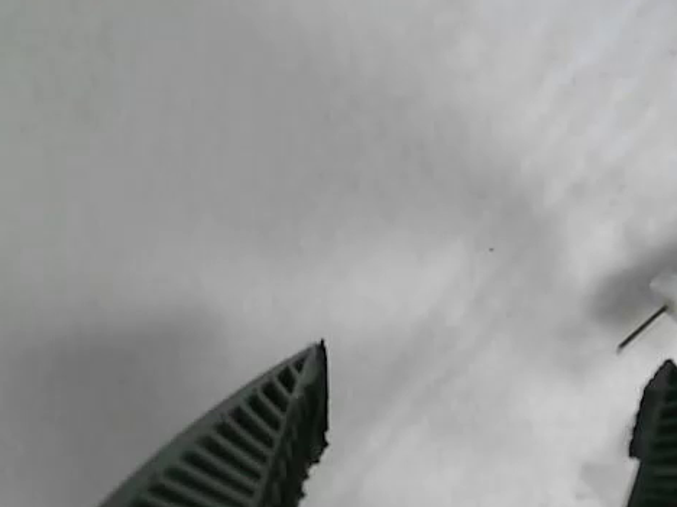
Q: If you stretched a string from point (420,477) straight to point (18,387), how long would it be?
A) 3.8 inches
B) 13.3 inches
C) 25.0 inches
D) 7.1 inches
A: A)
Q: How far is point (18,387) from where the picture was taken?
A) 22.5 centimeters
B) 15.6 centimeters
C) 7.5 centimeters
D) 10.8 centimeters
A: B)
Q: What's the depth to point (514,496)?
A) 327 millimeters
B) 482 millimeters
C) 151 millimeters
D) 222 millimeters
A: C)
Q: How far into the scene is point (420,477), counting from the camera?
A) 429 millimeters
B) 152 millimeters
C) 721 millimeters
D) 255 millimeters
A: B)
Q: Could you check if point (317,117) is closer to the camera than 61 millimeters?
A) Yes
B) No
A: B)
